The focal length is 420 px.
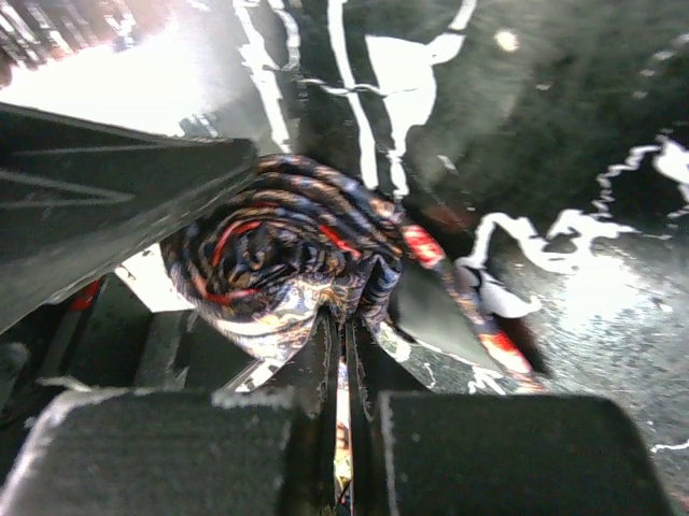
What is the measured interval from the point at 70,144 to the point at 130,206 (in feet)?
0.101

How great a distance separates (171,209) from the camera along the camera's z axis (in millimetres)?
111

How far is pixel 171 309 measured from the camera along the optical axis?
0.210 m

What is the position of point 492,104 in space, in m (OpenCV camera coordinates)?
(0.023, -0.026, 0.068)

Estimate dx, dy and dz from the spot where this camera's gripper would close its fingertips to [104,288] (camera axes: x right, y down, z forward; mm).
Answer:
(-100, -8, 26)

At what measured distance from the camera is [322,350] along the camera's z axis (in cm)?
10.3

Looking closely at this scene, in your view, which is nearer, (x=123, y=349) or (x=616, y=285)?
(x=616, y=285)

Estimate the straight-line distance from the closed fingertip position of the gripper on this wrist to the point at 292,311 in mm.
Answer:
22

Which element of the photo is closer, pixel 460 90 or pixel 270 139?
pixel 460 90

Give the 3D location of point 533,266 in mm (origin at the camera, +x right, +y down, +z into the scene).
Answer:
(40, 1, 91)

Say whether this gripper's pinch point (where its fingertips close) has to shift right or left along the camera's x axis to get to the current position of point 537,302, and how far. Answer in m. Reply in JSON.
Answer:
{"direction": "right", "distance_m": 0.046}

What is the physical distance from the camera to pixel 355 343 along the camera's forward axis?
11.0cm

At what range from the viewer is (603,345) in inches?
3.69

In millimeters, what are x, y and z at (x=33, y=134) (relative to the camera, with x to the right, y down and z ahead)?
(-87, -35, 115)

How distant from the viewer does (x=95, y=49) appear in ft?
0.632

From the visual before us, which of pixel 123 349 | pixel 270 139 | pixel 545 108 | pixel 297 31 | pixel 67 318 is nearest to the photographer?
pixel 545 108

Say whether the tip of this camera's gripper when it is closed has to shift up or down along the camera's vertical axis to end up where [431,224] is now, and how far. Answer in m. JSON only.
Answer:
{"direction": "up", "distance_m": 0.029}

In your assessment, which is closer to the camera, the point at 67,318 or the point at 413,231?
the point at 413,231

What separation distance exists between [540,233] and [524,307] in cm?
2.9

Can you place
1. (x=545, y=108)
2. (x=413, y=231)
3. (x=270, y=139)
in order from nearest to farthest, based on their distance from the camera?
(x=545, y=108), (x=413, y=231), (x=270, y=139)

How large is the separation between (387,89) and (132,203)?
7.2 centimetres

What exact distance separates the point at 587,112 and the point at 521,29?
1.5 centimetres

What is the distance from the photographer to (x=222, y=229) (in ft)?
0.458

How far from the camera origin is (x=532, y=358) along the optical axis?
0.121 metres

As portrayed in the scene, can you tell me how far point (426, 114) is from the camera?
3.14 inches

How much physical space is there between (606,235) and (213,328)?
0.171 m

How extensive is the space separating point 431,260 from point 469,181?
0.101 feet
